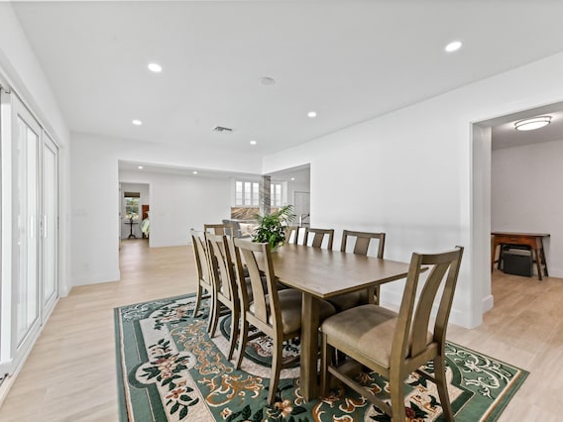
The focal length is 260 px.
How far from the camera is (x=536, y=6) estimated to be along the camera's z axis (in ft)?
5.17

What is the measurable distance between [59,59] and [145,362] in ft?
8.58

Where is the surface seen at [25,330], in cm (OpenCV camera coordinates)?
(-222, 103, 231)

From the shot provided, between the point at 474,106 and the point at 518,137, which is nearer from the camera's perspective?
the point at 474,106

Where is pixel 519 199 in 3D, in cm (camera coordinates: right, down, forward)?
(479, -23, 502)

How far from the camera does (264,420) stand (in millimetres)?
1439

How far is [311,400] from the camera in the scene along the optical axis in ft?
5.17

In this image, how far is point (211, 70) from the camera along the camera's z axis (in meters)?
2.40

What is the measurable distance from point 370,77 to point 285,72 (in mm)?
820

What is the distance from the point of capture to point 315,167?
4.59 metres

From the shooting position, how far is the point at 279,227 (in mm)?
2625

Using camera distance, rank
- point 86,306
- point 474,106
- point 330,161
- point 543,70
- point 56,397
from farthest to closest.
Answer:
point 330,161 > point 86,306 > point 474,106 > point 543,70 > point 56,397

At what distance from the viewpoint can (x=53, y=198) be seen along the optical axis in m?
3.35

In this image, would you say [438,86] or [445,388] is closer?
[445,388]

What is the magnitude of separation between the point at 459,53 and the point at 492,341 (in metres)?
2.54

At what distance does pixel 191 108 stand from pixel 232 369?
2.96 m

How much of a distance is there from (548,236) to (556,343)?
3.48 m

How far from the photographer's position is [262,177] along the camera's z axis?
642 cm

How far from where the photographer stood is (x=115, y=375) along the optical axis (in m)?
1.91

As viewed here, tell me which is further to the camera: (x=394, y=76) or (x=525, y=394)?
(x=394, y=76)

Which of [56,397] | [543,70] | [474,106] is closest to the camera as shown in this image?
[56,397]

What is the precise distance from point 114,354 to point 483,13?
371 cm

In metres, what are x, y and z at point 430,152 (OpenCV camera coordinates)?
(1.73, -0.68, 2.92)
